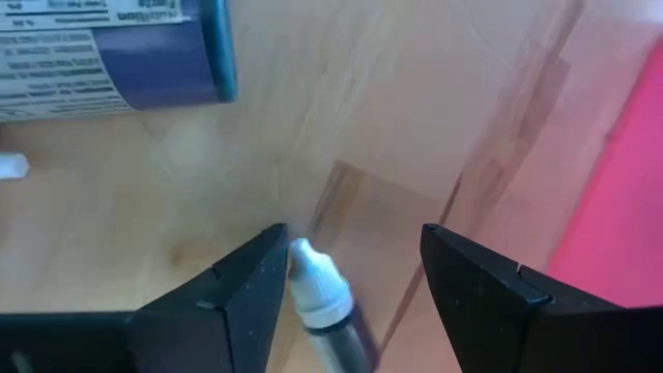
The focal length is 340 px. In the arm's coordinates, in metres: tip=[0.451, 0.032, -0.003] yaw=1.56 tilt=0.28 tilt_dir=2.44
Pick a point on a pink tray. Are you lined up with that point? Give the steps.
Pink tray: at (622, 197)
Spot straight below the gripper: (359, 239)
Gap right in the picture ≈ 0.111 m
Gap up in the picture ≈ 0.010 m
Picture right, in the arm's axes = (cos(yaw), sin(yaw)) = (cos(1.56), sin(1.56)) = (0.011, 1.000)
Picture up, in the arm's axes = (-sin(yaw), cos(yaw)) = (-1.000, 0.011)
Move = gap right × picture right + gap up × picture up = 0.111 × (0.011, 1.000) + 0.010 × (-1.000, 0.011) = (-0.009, 0.111) m
Goal = tip + move = (0.451, 0.032) + (-0.009, 0.111) = (0.442, 0.143) m
Distance to move = √((-0.009)² + 0.111²) = 0.111 m
Lined up (within 0.02 m)? 0.111 ≥ 0.02, so no
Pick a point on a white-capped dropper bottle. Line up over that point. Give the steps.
White-capped dropper bottle: at (321, 295)
Spot straight below the gripper: (359, 239)
Gap right in the picture ≈ -0.015 m
Gap up in the picture ≈ -0.016 m
Picture right, in the arm's axes = (cos(yaw), sin(yaw)) = (cos(1.56), sin(1.56)) = (0.011, 1.000)
Picture up, in the arm's axes = (-sin(yaw), cos(yaw)) = (-1.000, 0.011)
Move = gap right × picture right + gap up × picture up = -0.015 × (0.011, 1.000) + (-0.016) × (-1.000, 0.011) = (0.016, -0.015) m
Goal = tip + move = (0.451, 0.032) + (0.016, -0.015) = (0.467, 0.017) m
Distance to move = √(0.016² + (-0.015)²) = 0.022 m
Lined up before the move (within 0.02 m)? 0.022 ≥ 0.02, so no
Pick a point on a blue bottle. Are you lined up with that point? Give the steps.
Blue bottle: at (113, 52)
Spot straight below the gripper: (359, 239)
Gap right in the picture ≈ -0.059 m
Gap up in the picture ≈ 0.049 m
Picture right, in the arm's axes = (cos(yaw), sin(yaw)) = (cos(1.56), sin(1.56)) = (0.011, 1.000)
Picture up, in the arm's axes = (-sin(yaw), cos(yaw)) = (-1.000, 0.011)
Move = gap right × picture right + gap up × picture up = -0.059 × (0.011, 1.000) + 0.049 × (-1.000, 0.011) = (-0.050, -0.058) m
Goal = tip + move = (0.451, 0.032) + (-0.050, -0.058) = (0.401, -0.026) m
Distance to move = √((-0.050)² + (-0.058)²) = 0.077 m
Lined up (within 0.02 m)? 0.077 ≥ 0.02, so no
